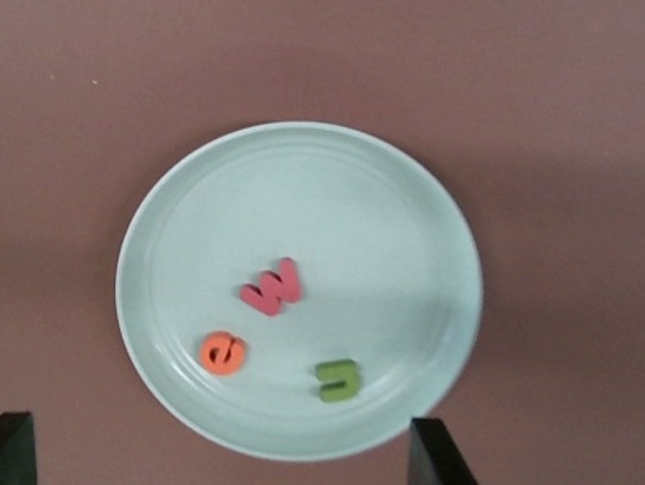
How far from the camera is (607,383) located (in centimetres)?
40.1

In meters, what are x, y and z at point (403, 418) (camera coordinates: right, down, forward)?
(0.046, 0.101, 0.381)

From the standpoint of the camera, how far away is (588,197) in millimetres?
366

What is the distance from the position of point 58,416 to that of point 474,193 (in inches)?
11.42

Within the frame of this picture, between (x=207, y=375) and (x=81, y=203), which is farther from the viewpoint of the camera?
(x=207, y=375)

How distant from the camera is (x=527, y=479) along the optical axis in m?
0.420

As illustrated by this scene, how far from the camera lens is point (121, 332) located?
35.2 centimetres

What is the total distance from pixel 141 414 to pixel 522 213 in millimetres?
261

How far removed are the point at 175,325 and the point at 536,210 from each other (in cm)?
21.7

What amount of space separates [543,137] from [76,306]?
286 millimetres

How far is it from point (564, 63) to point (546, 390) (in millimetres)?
193

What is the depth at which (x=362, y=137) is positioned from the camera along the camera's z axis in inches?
12.69

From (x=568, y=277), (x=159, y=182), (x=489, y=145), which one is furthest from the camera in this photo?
(x=568, y=277)

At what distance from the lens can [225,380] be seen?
388 mm

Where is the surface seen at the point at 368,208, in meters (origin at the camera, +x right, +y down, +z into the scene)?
(0.025, -0.019, 0.360)

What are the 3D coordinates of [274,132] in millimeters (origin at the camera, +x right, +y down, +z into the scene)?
(-25, -58, 331)

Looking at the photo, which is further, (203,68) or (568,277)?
(568,277)

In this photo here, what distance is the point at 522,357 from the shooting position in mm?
395

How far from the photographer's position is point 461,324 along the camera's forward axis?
36.4cm

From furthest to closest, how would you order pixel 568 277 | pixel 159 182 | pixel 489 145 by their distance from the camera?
pixel 568 277, pixel 489 145, pixel 159 182

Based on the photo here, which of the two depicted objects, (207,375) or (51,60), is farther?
(207,375)

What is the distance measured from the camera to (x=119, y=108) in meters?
0.342

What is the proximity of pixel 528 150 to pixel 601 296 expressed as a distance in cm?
9.8
